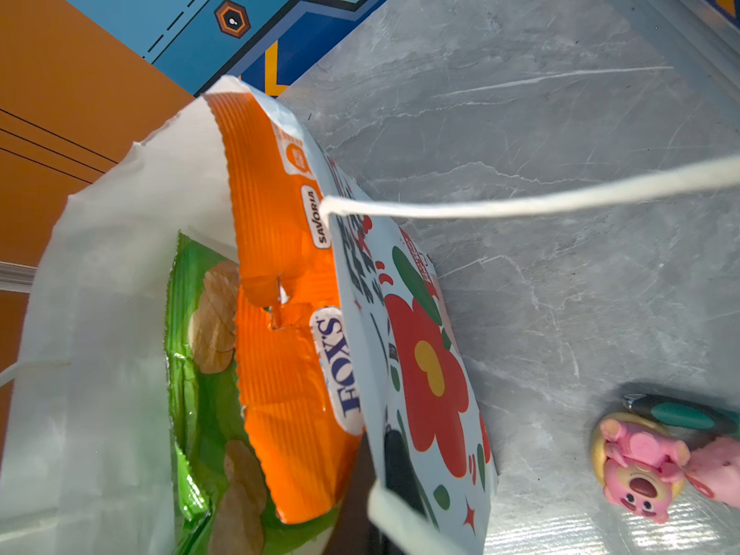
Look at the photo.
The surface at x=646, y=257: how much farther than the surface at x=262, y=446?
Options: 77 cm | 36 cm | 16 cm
16 cm

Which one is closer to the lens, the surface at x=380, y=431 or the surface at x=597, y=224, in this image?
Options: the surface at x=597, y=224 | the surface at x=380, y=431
the surface at x=380, y=431

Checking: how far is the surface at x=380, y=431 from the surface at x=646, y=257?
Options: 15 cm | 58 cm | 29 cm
29 cm

